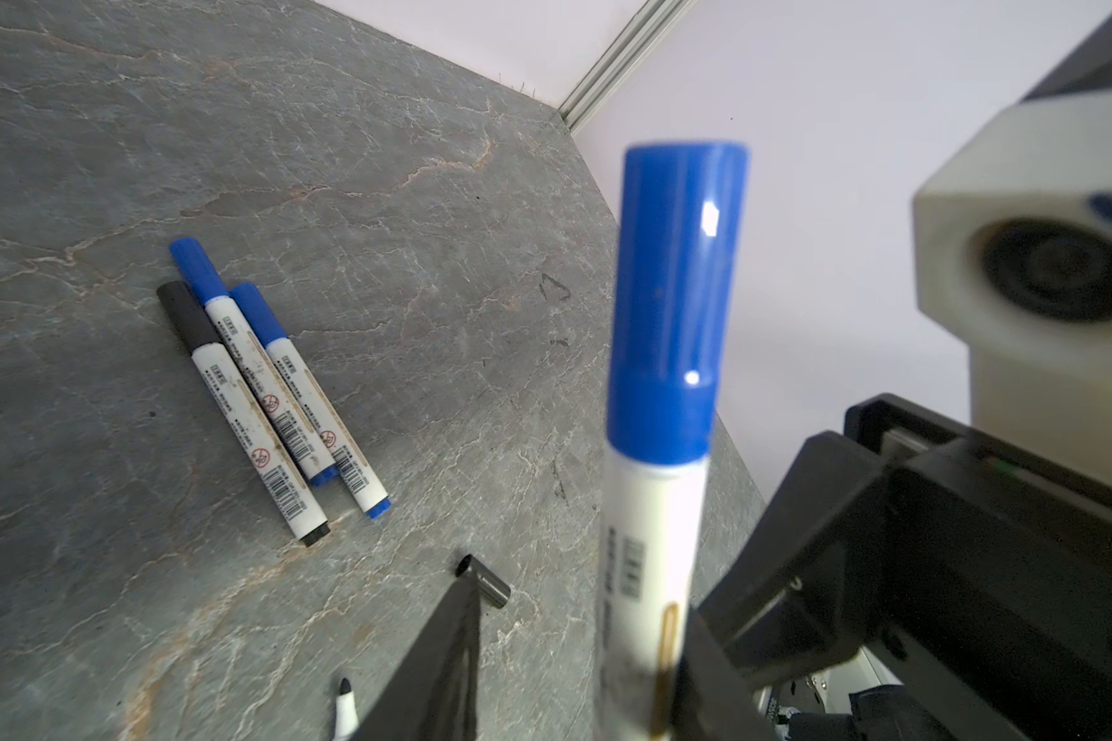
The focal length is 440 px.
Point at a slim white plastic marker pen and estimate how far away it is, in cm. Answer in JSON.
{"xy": [682, 179], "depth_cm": 4.5}
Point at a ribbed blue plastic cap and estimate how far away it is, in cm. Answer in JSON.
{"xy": [189, 254], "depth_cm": 22.1}
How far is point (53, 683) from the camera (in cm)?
14.7
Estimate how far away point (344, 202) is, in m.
0.318
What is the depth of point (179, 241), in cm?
22.0
